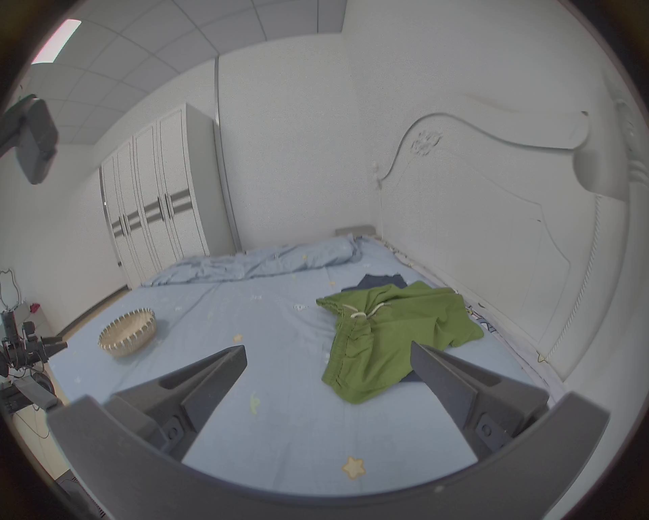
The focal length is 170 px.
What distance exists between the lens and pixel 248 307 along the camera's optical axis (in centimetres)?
63.4

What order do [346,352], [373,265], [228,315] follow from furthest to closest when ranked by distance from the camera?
[373,265]
[228,315]
[346,352]

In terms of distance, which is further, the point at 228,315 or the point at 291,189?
the point at 291,189

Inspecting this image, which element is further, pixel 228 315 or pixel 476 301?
pixel 228 315

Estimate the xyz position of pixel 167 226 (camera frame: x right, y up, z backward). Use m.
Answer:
(-1.535, 0.336, -1.346)

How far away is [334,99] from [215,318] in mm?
2156

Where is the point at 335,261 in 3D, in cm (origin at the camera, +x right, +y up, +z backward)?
(6.4, -0.6, -92.9)

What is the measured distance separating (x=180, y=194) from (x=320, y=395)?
1.835 meters

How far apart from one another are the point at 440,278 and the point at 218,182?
7.058 feet

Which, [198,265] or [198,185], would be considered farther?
[198,185]

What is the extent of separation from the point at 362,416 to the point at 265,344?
0.311m

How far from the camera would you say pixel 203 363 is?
60 millimetres

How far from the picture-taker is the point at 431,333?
1.114 feet

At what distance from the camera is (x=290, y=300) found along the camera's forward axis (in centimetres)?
66.2

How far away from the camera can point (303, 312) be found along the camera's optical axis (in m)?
0.578

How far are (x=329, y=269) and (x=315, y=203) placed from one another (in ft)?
3.771

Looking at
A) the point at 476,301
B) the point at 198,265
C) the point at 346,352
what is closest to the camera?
the point at 346,352

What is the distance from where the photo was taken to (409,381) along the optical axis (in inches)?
11.10

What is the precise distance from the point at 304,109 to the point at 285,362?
212.5cm

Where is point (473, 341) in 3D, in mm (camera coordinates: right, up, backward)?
(366, -198, -324)

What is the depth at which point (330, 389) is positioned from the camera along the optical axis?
1.003 ft

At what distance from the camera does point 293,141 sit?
5.243 ft

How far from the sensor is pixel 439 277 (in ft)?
2.049
